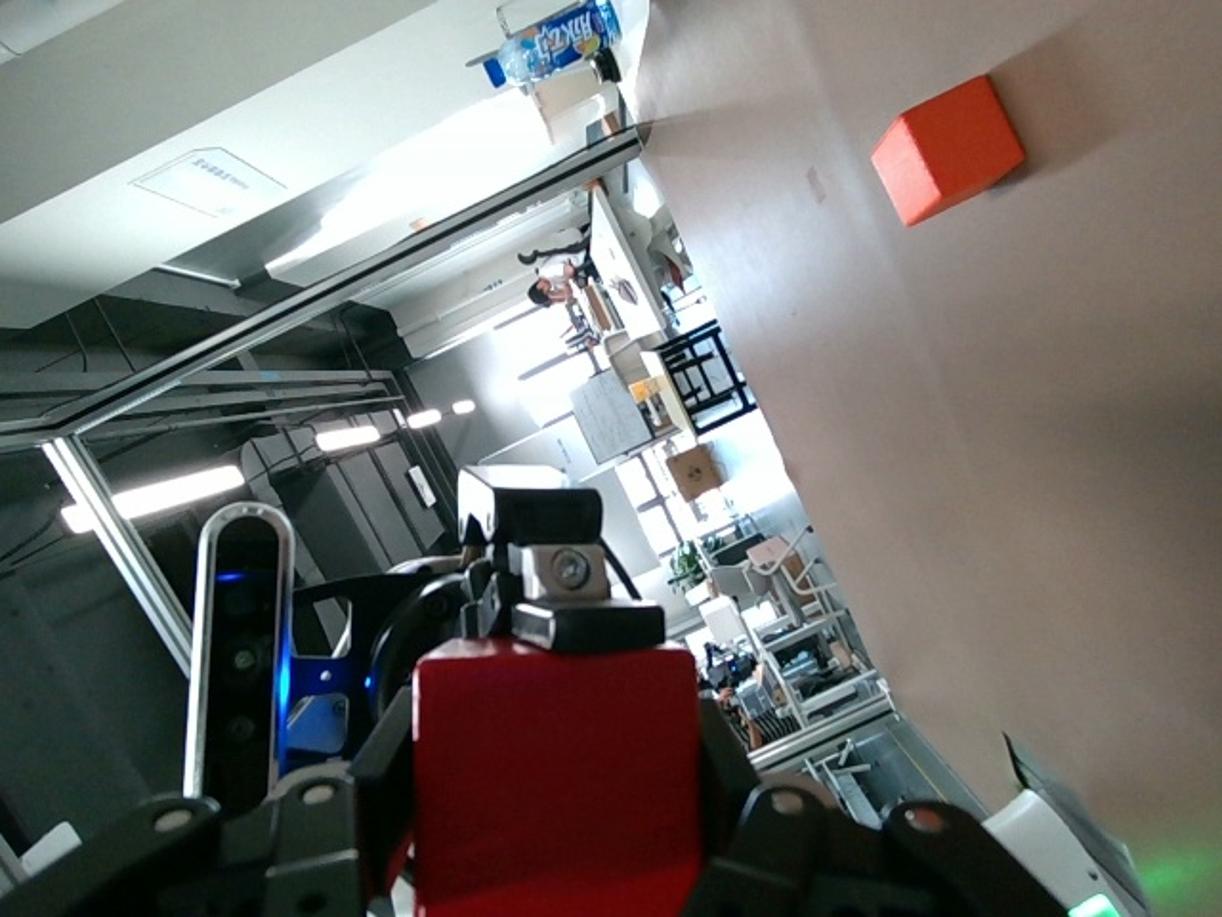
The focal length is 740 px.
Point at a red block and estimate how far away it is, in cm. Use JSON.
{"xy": [951, 144], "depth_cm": 37.0}
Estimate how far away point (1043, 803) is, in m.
0.787
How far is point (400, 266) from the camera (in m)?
1.313
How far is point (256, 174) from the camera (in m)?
2.918
